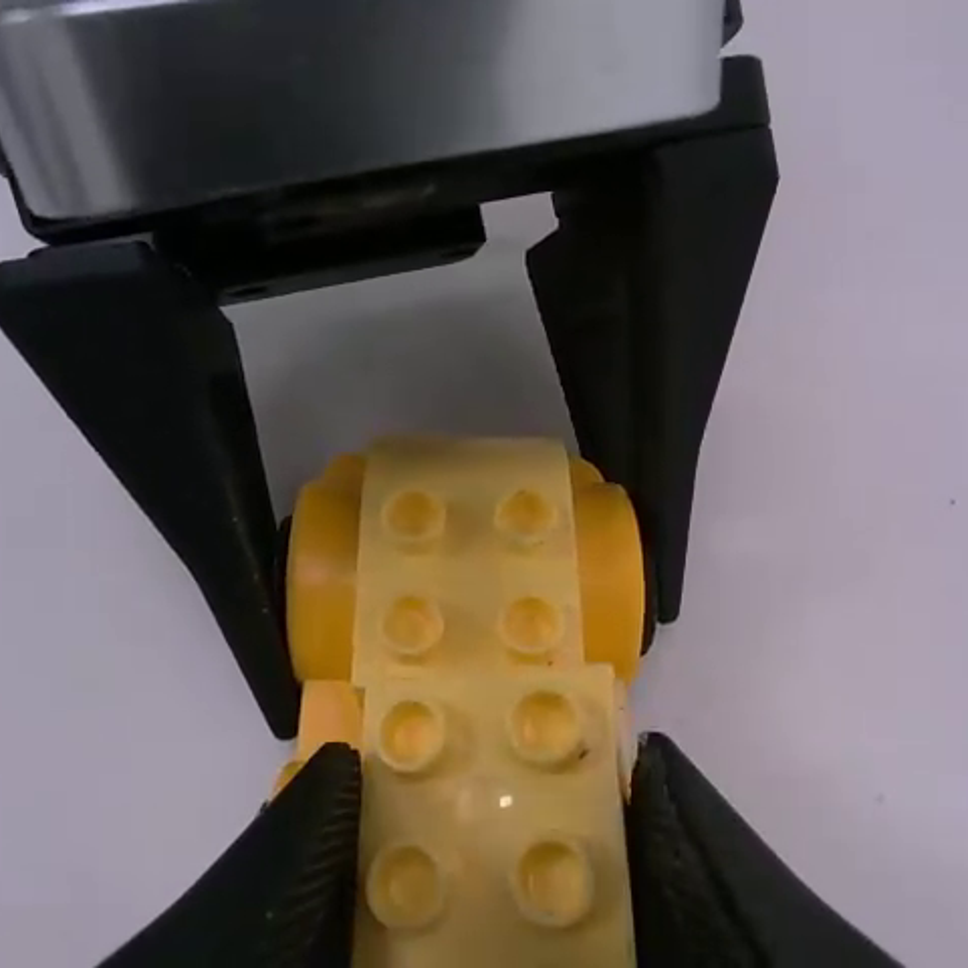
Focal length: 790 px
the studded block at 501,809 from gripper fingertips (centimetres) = 1
